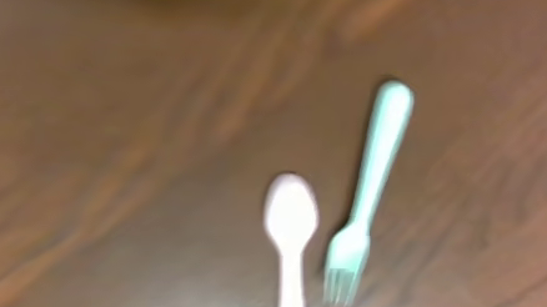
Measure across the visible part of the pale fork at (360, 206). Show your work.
Actual size ≈ 16.5 cm
Endpoints: (332, 302), (399, 81)
Apparent size = √((399 − 332)² + (302 − 81)²) = 231 px
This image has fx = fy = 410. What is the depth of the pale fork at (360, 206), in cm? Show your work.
Distance = focal length × actual size / apparent size = 410 × 16.5 / 231 = 29.3 cm
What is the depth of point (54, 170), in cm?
29.2
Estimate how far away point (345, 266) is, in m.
0.292
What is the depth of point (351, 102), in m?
0.285
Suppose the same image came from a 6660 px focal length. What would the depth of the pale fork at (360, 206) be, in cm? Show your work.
Distance = focal length × actual size / apparent size = 6660 × 16.5 / 231 = 475.7 cm
